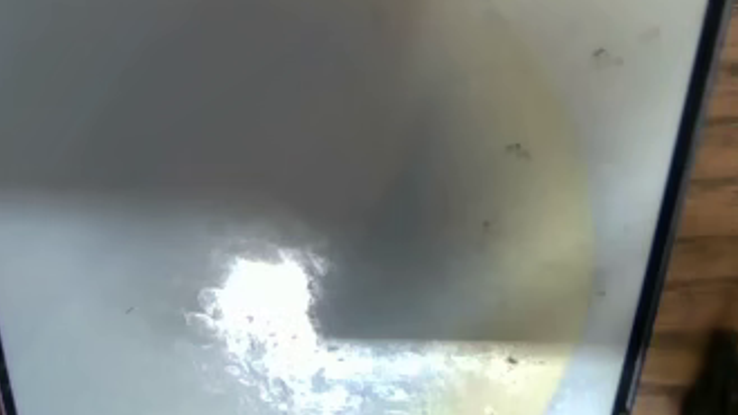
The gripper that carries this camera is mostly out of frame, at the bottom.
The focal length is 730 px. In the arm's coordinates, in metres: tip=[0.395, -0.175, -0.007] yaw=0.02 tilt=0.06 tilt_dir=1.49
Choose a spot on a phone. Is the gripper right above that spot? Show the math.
Phone: pixel (324, 70)
Going straight down, the gripper lands at: (295, 396)
Error right in the picture ≈ 0.002 m
Error up in the picture ≈ 0.044 m
Picture right, in the arm's axes = (cos(yaw), sin(yaw)) = (cos(0.02), sin(0.02)) = (1.000, 0.020)
Picture up, in the arm's axes = (-sin(yaw), cos(yaw)) = (-0.020, 1.000)
Move = error right × picture right + error up × picture up = 0.002 × (1.000, 0.020) + 0.044 × (-0.020, 1.000) = (0.001, 0.044) m
Target = tip + move = (0.395, -0.175) + (0.001, 0.044) = (0.396, -0.131) m
Distance to move = √(0.001² + 0.044²) = 0.044 m
Lined up (within 0.02 m)? 0.044 ≥ 0.02, so no
